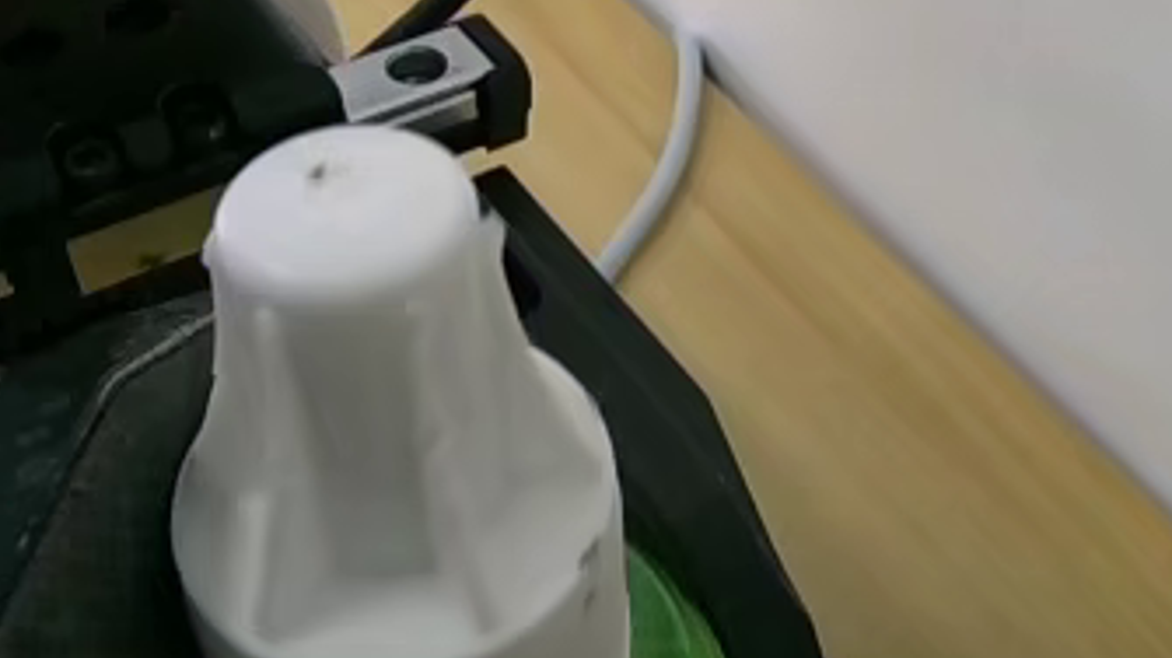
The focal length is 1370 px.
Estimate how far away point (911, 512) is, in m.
0.313
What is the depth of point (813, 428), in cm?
32.9
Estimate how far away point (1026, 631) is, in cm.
29.2
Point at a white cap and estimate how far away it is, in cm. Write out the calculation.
Location: (400, 502)
Edges: (177, 503), (613, 470)
Span in the image = √((613 - 177)² + (503 - 470)²) = 437 px
True span ≈ 2.5 cm
Depth = focal length · true span / span in the image = 1370 · 2.5 / 437 = 7.8 cm
